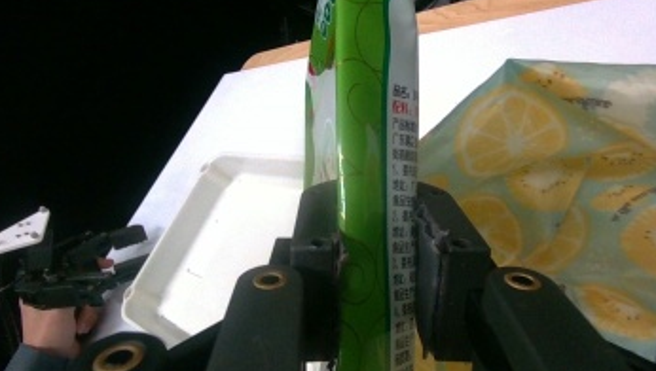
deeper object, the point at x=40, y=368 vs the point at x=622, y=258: point at x=40, y=368
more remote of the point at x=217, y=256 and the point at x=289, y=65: point at x=289, y=65
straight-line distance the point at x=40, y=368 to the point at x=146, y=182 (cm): 85.6
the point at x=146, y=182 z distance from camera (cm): 123.0
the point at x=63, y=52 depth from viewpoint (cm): 106.7
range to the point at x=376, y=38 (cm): 8.4
